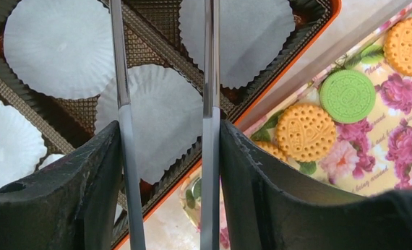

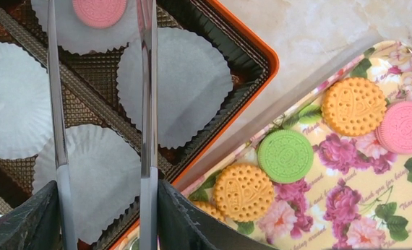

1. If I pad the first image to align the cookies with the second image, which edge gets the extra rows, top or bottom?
top
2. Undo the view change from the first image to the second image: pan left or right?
left
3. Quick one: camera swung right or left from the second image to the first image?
left
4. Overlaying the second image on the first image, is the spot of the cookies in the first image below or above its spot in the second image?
above
